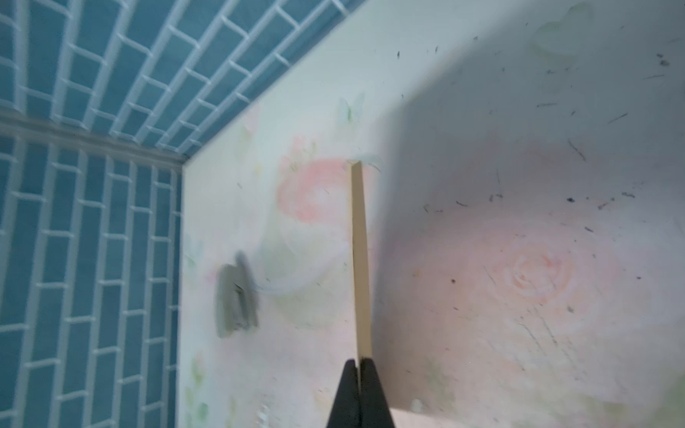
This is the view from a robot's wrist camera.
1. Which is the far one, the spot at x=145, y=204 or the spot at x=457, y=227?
the spot at x=145, y=204
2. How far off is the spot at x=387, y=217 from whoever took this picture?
25.9 cm
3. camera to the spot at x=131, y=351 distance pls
56.8 cm
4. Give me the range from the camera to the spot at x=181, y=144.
66.0 cm
